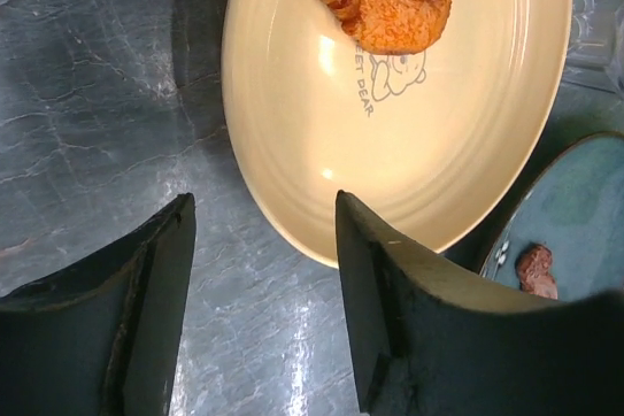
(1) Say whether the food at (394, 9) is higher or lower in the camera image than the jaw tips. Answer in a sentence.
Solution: The food at (394, 9) is higher in the camera image.
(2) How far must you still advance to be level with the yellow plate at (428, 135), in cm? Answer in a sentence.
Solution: Measured along the approach axis, the fingertips are short of the yellow plate by 7.8 cm.
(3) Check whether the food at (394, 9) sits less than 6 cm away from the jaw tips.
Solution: No.
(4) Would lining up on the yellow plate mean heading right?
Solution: Yes.
